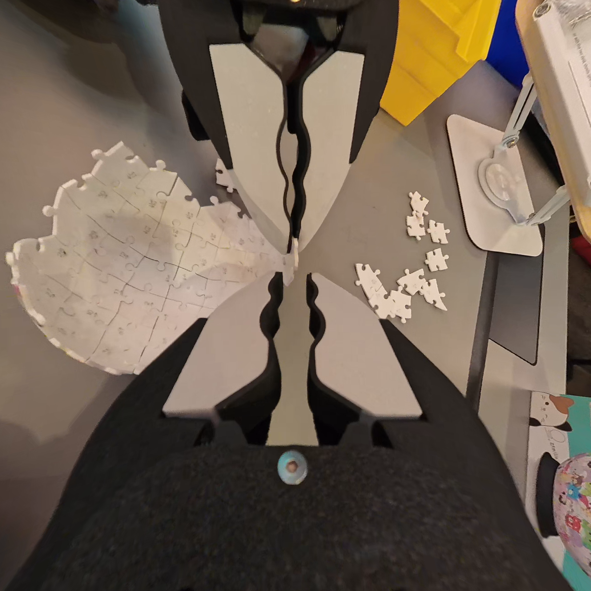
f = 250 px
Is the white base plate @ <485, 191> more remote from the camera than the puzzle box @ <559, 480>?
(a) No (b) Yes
b
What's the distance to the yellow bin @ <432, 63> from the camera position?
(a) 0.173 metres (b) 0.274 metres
b
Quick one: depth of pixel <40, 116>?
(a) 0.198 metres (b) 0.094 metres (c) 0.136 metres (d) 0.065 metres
a
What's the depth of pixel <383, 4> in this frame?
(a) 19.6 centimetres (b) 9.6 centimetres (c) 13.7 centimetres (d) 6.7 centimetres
b
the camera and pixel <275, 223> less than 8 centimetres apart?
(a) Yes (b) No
b
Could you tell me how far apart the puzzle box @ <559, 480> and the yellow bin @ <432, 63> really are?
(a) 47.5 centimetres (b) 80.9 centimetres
a
